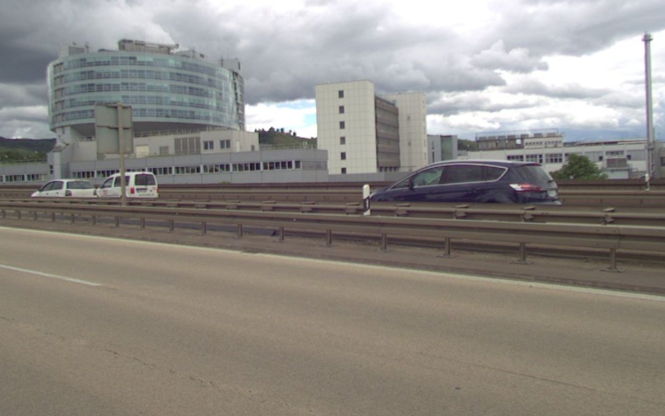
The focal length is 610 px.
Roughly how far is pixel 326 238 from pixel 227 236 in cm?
266

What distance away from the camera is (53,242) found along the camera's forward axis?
572 inches

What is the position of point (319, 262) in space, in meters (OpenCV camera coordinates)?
(-0.23, 0.91, 10.61)

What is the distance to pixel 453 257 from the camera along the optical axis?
10246 mm

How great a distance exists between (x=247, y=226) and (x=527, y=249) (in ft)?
22.6

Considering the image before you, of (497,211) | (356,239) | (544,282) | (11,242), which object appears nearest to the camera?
(544,282)

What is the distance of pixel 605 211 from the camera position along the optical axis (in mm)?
10012

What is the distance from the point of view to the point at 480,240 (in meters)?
11.1

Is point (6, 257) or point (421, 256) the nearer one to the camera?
point (421, 256)

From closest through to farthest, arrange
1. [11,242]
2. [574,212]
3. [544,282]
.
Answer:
[544,282], [574,212], [11,242]

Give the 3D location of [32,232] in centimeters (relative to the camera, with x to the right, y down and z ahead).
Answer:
(-885, 70, 1750)

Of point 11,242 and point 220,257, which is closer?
point 220,257

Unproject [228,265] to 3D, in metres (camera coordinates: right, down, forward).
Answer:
(-1.77, 0.94, 10.25)

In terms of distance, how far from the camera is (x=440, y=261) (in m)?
9.87

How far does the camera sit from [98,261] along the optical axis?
11.0 m

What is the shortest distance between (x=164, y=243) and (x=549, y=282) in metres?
8.75

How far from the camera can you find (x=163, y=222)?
16863mm

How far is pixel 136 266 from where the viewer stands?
408 inches

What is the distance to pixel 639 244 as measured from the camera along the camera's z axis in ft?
27.5

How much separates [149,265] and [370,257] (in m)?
3.79

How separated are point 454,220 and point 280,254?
3.37m

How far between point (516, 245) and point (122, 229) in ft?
35.1

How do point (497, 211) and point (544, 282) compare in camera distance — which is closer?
point (544, 282)
